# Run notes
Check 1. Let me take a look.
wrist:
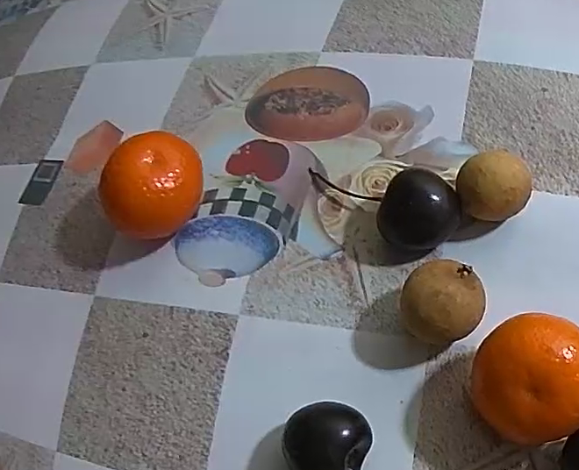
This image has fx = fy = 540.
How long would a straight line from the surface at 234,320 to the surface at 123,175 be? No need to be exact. ~7 centimetres
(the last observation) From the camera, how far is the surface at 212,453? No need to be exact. ~17 centimetres
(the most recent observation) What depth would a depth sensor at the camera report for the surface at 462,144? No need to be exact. ~20 centimetres
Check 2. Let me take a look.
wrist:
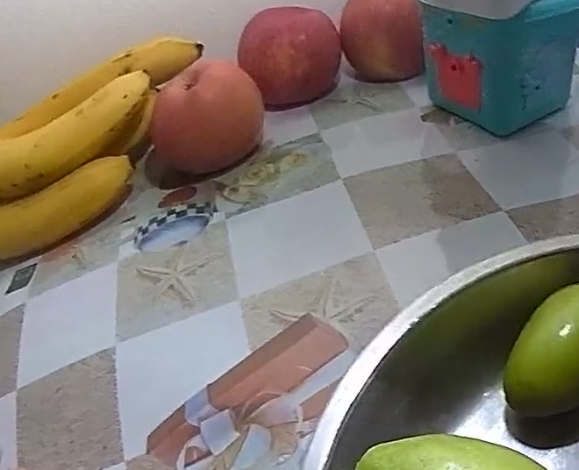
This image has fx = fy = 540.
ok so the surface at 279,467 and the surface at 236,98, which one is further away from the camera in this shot the surface at 236,98
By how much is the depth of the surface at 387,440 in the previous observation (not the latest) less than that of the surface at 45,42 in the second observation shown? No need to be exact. 24 centimetres
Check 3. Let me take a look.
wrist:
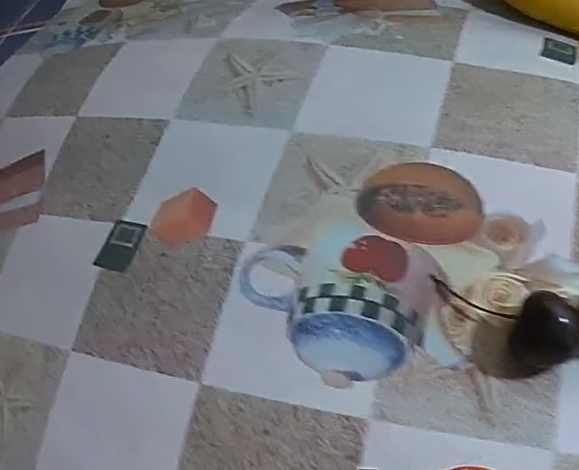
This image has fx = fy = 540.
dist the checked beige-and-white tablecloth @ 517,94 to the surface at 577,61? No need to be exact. ~5 centimetres
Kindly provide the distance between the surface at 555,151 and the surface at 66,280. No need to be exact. ~23 centimetres
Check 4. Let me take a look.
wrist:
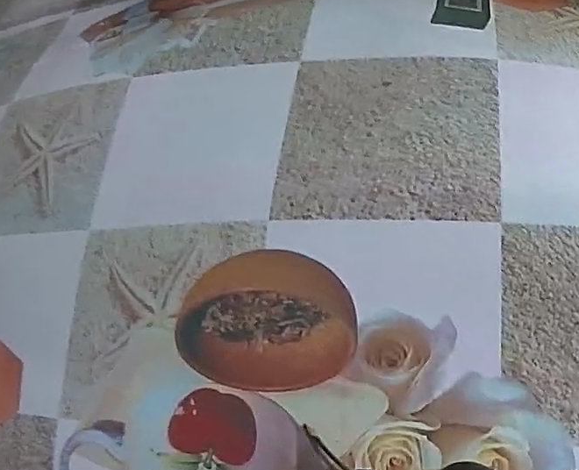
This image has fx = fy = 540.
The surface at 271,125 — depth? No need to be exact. ~18 centimetres
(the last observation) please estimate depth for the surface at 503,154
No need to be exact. ~15 centimetres
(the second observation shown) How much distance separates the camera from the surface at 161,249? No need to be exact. ~30 centimetres
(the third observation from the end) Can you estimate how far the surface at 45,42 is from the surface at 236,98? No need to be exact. ~21 centimetres
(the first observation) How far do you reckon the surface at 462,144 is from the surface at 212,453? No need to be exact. ~14 centimetres
